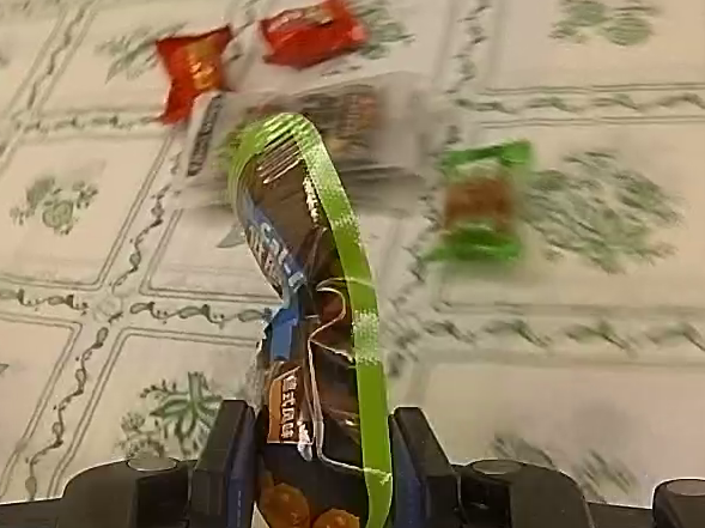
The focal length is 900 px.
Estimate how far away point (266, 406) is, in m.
0.141
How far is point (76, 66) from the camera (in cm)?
39.8
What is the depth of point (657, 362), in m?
0.216
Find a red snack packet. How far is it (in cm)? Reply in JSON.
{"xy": [305, 35], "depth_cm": 33.5}
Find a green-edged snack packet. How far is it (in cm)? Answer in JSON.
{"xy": [324, 490], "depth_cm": 12.8}
